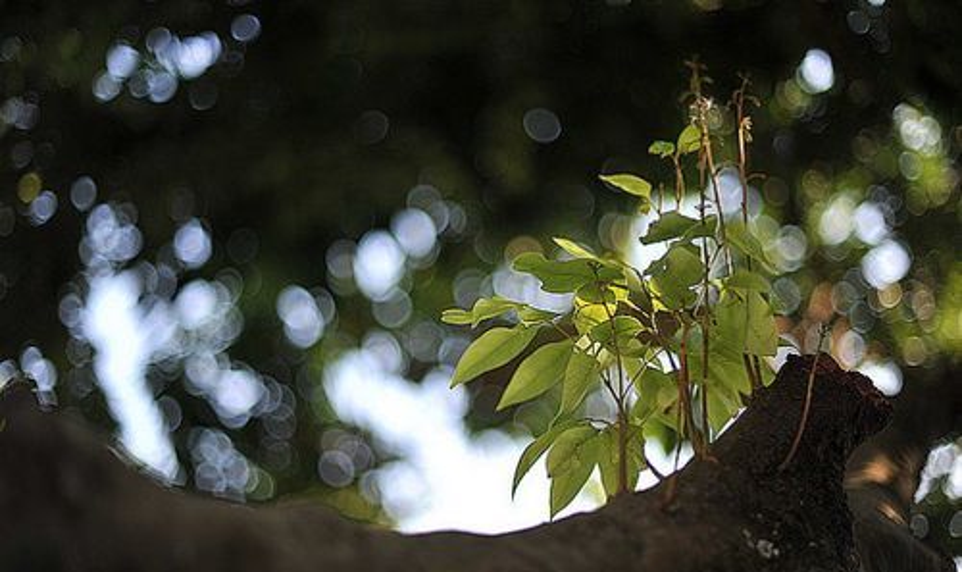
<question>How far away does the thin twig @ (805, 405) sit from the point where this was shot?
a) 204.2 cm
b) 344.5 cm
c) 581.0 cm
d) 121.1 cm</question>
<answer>d</answer>
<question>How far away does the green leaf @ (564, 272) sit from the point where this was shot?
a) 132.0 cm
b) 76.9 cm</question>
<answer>a</answer>
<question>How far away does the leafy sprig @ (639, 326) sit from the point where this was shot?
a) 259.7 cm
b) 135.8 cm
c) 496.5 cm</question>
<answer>b</answer>
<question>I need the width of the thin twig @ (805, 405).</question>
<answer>0.4 cm</answer>
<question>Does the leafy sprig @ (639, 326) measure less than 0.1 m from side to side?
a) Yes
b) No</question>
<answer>b</answer>
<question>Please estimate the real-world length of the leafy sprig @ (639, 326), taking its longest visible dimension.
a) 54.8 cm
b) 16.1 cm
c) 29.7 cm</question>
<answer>c</answer>
